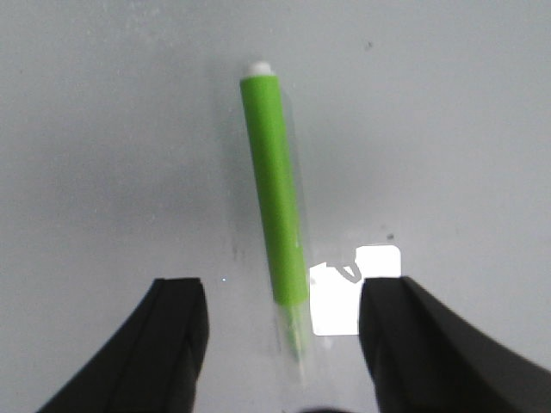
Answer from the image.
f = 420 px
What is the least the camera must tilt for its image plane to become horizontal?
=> Approximately 7°
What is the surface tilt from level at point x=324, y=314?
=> Approximately 0°
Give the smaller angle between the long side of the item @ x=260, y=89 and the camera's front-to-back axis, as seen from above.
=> Approximately 10°
